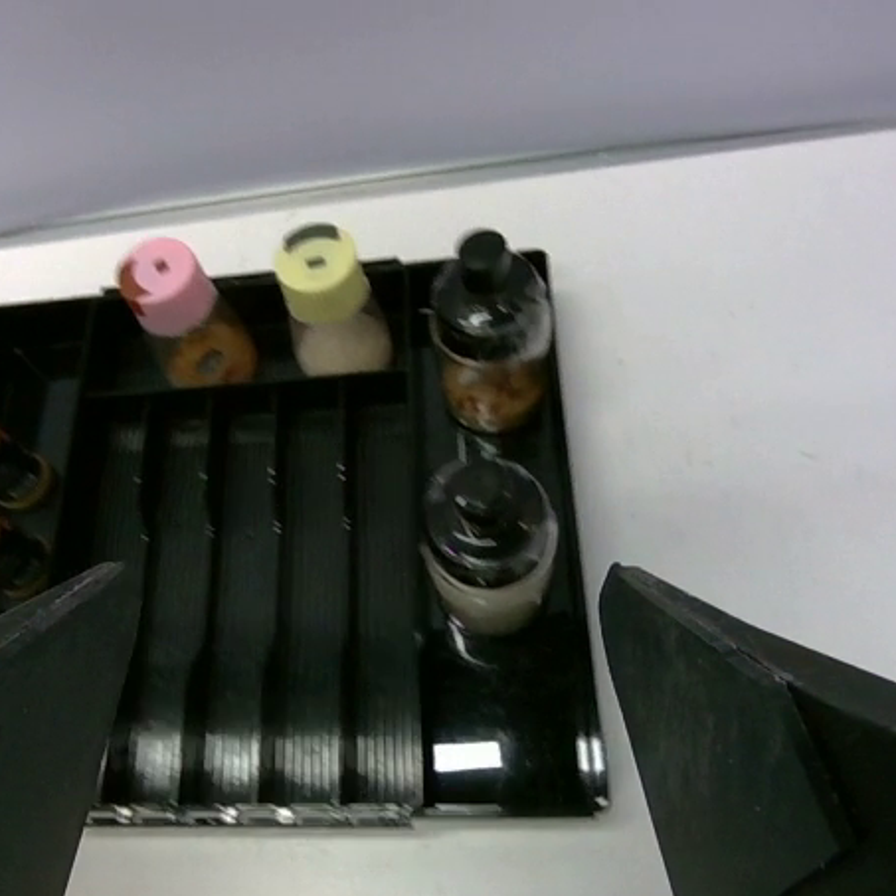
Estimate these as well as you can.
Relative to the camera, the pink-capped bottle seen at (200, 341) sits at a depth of 47.2 centimetres.
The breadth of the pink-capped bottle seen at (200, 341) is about 5.2 centimetres.
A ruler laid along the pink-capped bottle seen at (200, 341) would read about 9.6 centimetres.
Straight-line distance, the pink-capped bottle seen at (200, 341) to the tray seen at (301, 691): 21.4 centimetres.
